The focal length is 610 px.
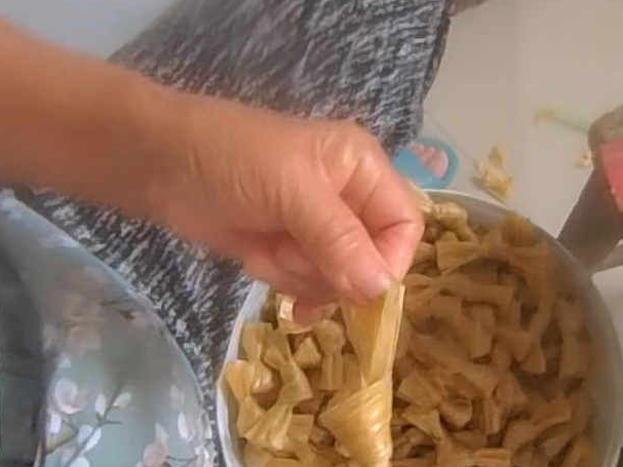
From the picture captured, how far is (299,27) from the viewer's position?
0.37 m

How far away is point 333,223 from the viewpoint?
23.0 centimetres

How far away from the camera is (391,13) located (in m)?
0.38

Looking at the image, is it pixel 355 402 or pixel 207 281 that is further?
pixel 207 281

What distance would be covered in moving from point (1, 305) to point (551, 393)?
33.7cm

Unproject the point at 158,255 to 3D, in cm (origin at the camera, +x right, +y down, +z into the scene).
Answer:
(-8.9, 1.5, 39.6)

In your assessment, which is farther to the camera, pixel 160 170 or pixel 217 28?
pixel 217 28

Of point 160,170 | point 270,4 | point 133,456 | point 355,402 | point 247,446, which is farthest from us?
point 247,446

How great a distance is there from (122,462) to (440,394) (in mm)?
207

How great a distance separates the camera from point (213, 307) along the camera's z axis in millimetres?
414

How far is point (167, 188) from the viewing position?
0.25 meters

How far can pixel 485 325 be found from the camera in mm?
417

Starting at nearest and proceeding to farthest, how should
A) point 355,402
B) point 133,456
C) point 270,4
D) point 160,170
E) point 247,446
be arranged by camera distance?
point 355,402 → point 160,170 → point 133,456 → point 270,4 → point 247,446

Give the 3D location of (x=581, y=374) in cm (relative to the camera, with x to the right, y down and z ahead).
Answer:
(19.1, 9.9, 40.2)

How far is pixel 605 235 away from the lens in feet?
1.38

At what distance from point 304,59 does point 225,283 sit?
14.6cm

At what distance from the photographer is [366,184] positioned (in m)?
0.25

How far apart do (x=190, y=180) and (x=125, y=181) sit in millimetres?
37

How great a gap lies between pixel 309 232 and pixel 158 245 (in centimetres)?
18.7

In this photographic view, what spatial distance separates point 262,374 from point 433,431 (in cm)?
12.9

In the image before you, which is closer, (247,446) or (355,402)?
(355,402)

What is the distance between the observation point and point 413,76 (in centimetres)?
42.3

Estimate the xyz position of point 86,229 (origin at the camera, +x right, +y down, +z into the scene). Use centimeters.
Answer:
(-12.9, 0.0, 39.7)
